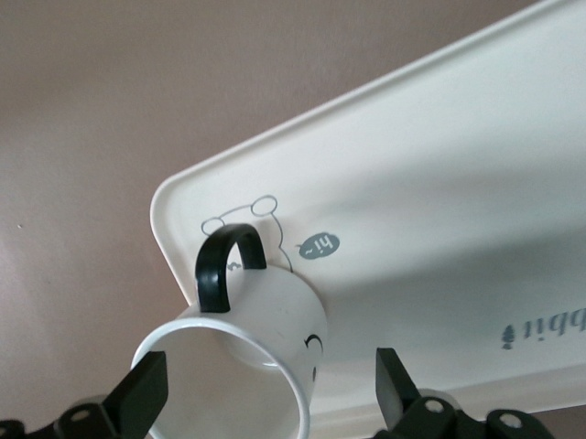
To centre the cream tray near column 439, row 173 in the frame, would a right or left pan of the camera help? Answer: Right
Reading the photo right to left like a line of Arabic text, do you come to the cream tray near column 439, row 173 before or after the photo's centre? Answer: Before
